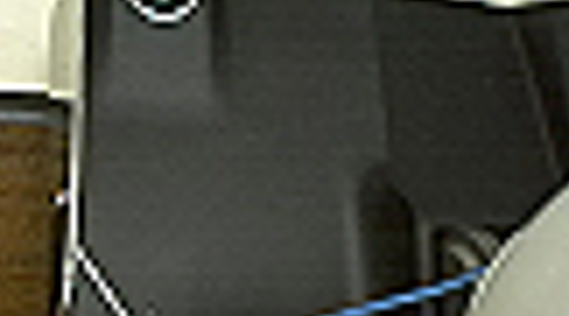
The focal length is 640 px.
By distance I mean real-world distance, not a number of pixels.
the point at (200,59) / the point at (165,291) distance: 17 centimeters
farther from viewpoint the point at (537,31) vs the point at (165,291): the point at (537,31)
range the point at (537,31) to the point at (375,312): 35 centimeters
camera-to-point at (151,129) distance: 45 centimeters
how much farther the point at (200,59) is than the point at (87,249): 6 centimeters
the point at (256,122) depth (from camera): 47 centimeters
